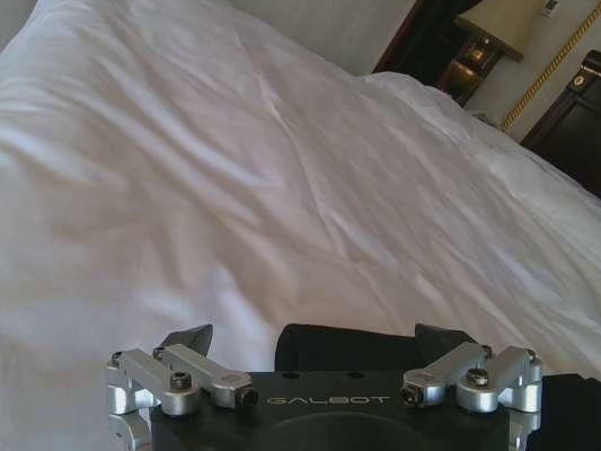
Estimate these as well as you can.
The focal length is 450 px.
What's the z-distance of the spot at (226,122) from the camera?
I'd say 1.7 feet.

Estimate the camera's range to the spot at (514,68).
The spot at (514,68) sits about 8.5 feet away.

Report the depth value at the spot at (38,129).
Roughly 1.1 feet from the viewpoint.

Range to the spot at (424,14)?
Roughly 11.5 feet from the viewpoint.

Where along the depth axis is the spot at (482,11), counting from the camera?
Somewhere near 7.8 feet.

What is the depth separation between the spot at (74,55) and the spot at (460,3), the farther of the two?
by 9.8 feet

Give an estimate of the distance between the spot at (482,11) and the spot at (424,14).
Estimated: 4.1 feet.

